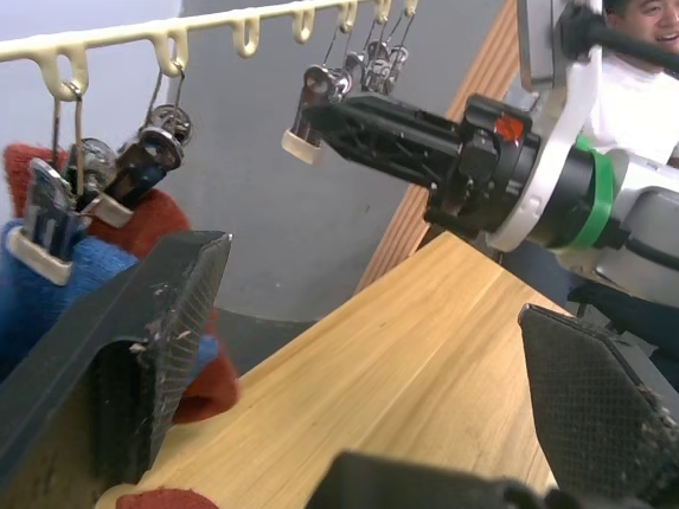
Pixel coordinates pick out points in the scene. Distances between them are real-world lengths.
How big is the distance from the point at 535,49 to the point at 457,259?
0.396 m

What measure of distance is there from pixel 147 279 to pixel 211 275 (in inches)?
0.60

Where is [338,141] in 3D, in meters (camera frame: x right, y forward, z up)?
(-0.001, 0.199, 0.048)

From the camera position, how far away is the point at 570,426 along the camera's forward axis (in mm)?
80

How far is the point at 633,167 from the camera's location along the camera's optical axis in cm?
20.0

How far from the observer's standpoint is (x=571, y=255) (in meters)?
0.218

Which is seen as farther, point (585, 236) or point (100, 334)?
point (585, 236)

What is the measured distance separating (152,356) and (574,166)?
0.191m

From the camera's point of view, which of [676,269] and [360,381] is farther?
[360,381]

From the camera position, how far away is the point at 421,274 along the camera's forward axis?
53.3 centimetres

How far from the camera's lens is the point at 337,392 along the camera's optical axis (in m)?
0.383

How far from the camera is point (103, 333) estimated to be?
62 millimetres

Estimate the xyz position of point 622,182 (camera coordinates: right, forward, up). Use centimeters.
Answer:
(12.3, 19.9, 3.1)

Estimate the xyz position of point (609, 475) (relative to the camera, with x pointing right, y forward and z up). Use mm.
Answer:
(41, 69, -34)

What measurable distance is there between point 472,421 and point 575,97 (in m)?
0.273

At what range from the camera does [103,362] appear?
0.061m

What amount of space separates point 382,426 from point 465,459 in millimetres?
66

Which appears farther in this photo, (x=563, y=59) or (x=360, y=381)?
(x=360, y=381)

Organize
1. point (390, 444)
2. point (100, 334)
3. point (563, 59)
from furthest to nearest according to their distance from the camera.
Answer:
point (390, 444) > point (563, 59) > point (100, 334)

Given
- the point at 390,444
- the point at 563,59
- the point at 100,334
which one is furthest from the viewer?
the point at 390,444

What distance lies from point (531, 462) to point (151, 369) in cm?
35.9

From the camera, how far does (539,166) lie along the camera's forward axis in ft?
0.626

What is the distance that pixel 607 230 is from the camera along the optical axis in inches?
8.04
